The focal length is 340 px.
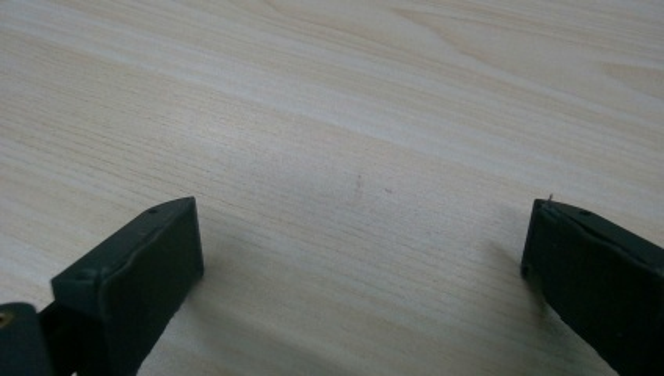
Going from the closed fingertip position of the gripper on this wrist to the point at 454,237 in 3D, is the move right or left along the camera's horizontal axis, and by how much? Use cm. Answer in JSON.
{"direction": "right", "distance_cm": 2.9}

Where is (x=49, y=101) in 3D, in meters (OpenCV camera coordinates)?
(-0.108, -0.033, 0.129)

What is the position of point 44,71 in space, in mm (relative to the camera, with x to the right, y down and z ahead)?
(-115, -47, 136)

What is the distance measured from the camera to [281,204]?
110 mm

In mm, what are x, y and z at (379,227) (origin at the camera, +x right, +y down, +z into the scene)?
(15, 13, 106)

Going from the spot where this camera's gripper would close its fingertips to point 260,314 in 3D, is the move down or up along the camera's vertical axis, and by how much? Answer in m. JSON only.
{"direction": "down", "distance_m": 0.029}

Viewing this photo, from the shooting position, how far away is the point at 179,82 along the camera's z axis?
13.3 centimetres

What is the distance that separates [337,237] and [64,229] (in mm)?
86

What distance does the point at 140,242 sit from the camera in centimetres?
6.3

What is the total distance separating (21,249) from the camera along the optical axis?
10.3 centimetres

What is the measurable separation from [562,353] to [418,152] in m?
0.071

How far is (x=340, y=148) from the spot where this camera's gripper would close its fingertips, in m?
0.022

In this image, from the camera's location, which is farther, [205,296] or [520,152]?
[520,152]

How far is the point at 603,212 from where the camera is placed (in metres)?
0.109

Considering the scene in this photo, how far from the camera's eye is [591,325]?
6.8 cm

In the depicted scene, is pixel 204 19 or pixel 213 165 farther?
pixel 204 19

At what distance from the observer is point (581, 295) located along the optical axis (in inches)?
2.75

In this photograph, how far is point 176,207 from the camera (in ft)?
0.252

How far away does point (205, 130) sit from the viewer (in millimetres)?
123

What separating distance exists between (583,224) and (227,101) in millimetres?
116

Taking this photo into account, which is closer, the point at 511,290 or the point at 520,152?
the point at 511,290

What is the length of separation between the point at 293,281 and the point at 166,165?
0.060 m

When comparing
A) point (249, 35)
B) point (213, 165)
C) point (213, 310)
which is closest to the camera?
point (213, 310)

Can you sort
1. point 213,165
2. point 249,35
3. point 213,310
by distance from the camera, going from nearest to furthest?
point 213,310 → point 213,165 → point 249,35

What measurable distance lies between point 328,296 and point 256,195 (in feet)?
0.131

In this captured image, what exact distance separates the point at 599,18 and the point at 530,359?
0.491ft

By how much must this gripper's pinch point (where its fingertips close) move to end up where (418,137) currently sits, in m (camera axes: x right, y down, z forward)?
(0.022, -0.025, 0.009)
